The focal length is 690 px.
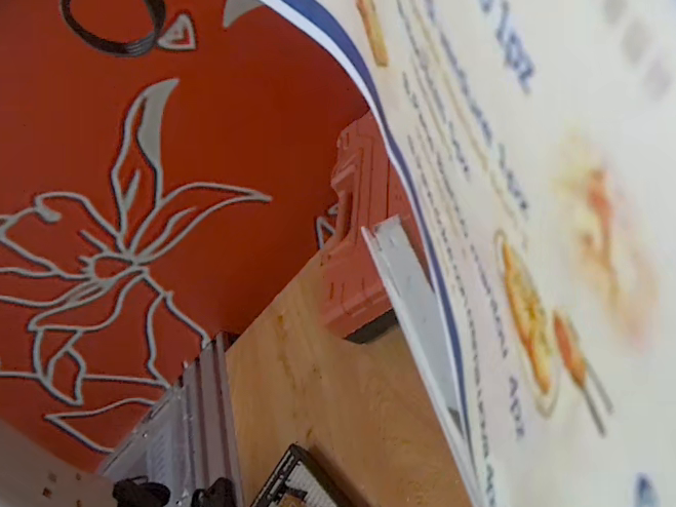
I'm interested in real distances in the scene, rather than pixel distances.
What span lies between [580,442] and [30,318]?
88.3 centimetres

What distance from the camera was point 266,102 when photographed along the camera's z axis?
0.826 m

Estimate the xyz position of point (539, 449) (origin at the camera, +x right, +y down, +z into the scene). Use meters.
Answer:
(0.029, 0.026, 0.097)

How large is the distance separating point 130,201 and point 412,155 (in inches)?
28.80

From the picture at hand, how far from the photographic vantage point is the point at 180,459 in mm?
869

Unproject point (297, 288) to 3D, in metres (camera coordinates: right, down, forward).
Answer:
(-0.036, 0.035, 0.861)

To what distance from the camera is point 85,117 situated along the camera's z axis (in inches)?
31.40

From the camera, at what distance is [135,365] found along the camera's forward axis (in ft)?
3.128

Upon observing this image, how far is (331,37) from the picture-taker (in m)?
0.187

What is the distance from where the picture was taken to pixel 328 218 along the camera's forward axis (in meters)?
0.910

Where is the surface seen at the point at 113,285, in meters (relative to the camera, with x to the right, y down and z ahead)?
(-0.236, 0.029, 0.894)

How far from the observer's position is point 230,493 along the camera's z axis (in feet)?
2.487

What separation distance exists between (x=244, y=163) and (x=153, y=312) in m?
0.203

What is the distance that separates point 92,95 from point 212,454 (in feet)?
1.206

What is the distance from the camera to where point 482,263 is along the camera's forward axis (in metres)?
0.111

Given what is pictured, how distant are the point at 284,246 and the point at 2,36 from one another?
1.139 feet

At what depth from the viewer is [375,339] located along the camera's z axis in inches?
27.58

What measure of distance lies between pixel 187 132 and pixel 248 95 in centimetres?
7.4
